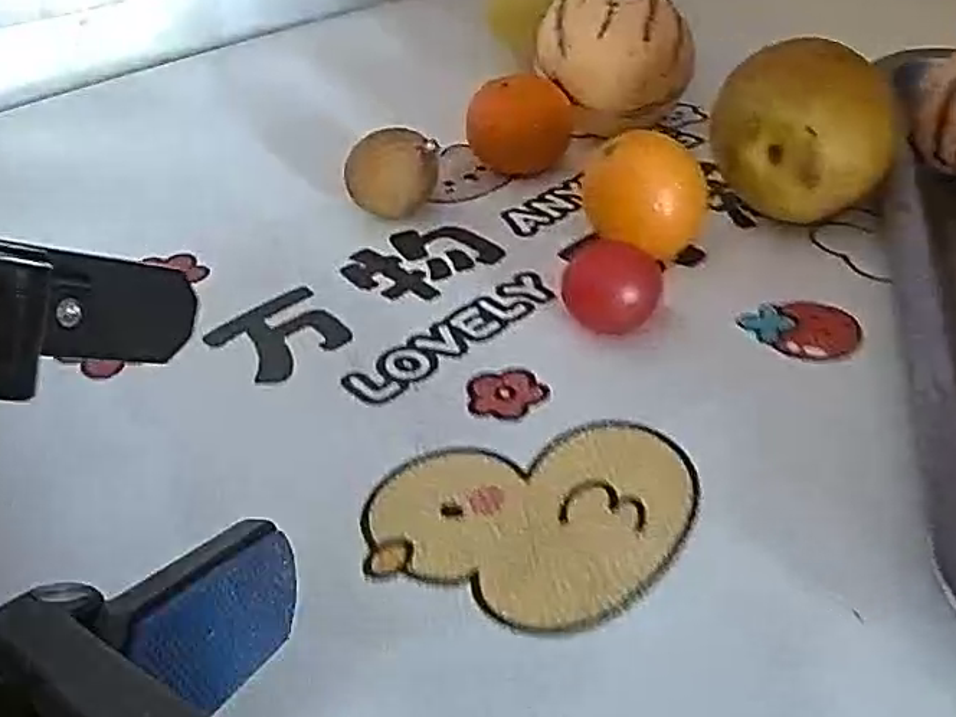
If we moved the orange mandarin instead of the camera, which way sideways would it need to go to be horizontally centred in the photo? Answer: Left.
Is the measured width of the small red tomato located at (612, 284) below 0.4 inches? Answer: No.
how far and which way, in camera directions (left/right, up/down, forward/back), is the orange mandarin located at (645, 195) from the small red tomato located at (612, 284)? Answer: Right by 0.3 inches, then up by 0.9 inches, then forward by 0.8 inches.
